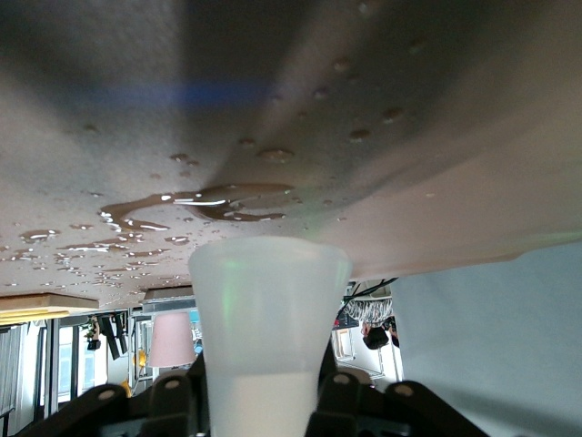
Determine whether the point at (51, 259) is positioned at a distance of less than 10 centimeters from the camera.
Nope.
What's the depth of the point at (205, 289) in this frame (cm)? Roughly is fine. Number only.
13
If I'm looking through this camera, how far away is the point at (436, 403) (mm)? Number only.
100
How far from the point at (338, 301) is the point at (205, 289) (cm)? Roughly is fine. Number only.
5
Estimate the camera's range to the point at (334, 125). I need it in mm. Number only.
84
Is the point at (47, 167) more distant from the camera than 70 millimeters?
Yep.
